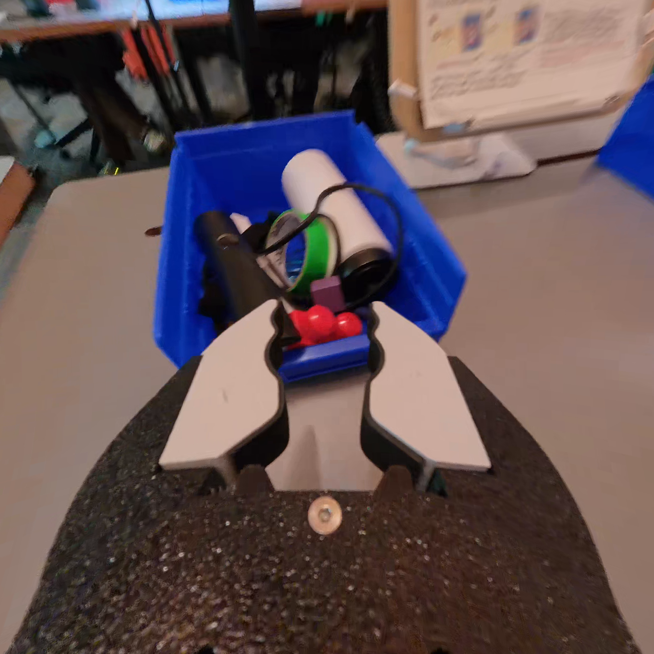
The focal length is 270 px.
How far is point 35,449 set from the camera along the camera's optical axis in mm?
234

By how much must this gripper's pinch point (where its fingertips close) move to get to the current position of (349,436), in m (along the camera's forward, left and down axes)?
(0.090, -0.020, 0.104)

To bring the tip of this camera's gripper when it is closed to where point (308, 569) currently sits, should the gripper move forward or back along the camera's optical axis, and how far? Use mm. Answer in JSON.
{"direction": "back", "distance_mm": 100}

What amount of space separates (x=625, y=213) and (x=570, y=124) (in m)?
0.268

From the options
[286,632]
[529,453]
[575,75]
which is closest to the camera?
[286,632]

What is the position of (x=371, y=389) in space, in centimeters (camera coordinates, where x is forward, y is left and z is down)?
(7.9, -1.3, 1.8)

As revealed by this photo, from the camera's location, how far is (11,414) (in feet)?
0.818

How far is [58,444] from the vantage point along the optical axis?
23.6 cm

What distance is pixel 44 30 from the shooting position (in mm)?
961

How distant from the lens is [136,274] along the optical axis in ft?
1.115

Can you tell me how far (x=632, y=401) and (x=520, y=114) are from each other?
1.045 feet

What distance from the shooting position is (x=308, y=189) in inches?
12.18

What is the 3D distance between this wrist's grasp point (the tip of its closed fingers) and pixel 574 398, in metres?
0.254

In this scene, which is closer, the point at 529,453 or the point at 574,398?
the point at 529,453

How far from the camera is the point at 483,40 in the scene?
28.0 cm

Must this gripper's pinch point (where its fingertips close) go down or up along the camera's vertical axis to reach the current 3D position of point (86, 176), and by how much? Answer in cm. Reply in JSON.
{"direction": "up", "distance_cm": 94.4}

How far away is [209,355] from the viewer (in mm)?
91

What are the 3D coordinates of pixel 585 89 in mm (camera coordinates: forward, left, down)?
(322, -303, -278)

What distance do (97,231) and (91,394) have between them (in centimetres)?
25.2

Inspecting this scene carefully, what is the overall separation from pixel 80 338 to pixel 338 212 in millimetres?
302

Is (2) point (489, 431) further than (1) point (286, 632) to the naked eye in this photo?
Yes

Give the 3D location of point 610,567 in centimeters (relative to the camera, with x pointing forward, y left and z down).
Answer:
(18.4, -19.1, 16.2)

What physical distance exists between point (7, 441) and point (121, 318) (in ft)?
0.447

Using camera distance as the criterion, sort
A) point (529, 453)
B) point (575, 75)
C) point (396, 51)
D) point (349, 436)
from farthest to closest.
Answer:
point (575, 75), point (396, 51), point (349, 436), point (529, 453)

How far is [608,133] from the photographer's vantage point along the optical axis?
19.37 inches

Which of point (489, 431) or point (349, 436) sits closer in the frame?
point (489, 431)

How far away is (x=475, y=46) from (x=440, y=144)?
0.196 m
